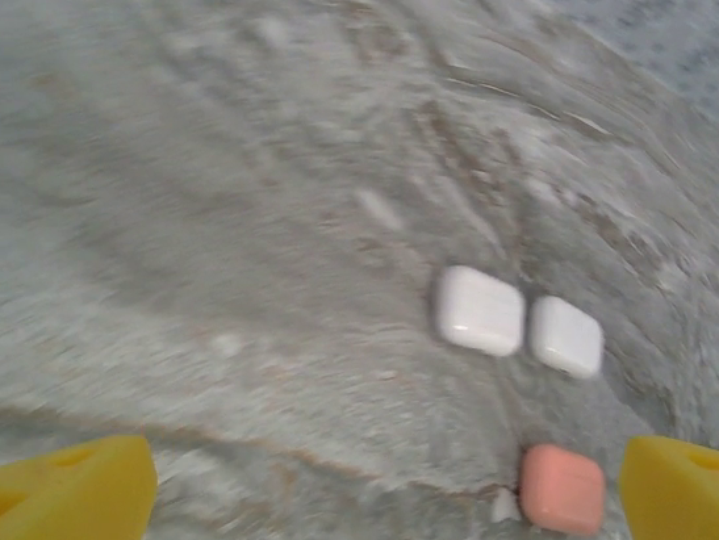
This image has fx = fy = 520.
the spot at pixel (187, 482) or the spot at pixel (492, 317) farther away = spot at pixel (492, 317)
real distance the spot at pixel (468, 129) to the spot at pixel (118, 133) (centimeters) = 22.0
farther one between the spot at pixel (9, 71) and the spot at pixel (468, 129) = spot at pixel (468, 129)
distant one of the spot at pixel (80, 226), the spot at pixel (293, 221) = spot at pixel (293, 221)
